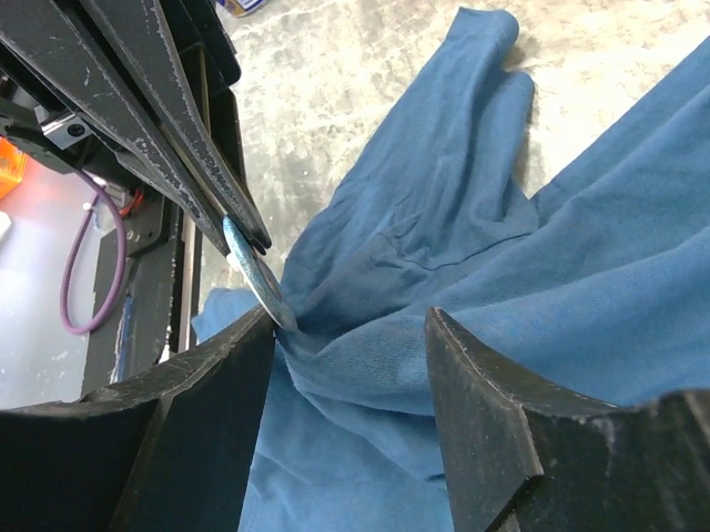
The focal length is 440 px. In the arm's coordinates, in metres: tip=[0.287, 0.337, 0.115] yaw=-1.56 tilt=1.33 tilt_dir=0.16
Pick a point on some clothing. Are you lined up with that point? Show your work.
Clothing: at (580, 279)
Spot straight below the gripper: (372, 329)
Gap right in the image ≈ 0.070 m
Gap up in the image ≈ 0.021 m
Image right, in the arm's axes = (cos(yaw), sin(yaw)) = (cos(-1.56), sin(-1.56)) = (0.011, -1.000)
Image up, in the arm's axes = (-sin(yaw), cos(yaw)) = (1.000, 0.011)
Move = gap right * image right + gap up * image up = 0.070 * (0.011, -1.000) + 0.021 * (1.000, 0.011) = (0.022, -0.070) m
New position = tip + move = (0.287, 0.337) + (0.022, -0.070) = (0.309, 0.267) m
Distance to move = sqrt(0.022^2 + (-0.070)^2) = 0.073 m
Lined up (within 0.02 m)? 0.073 >= 0.02, so no
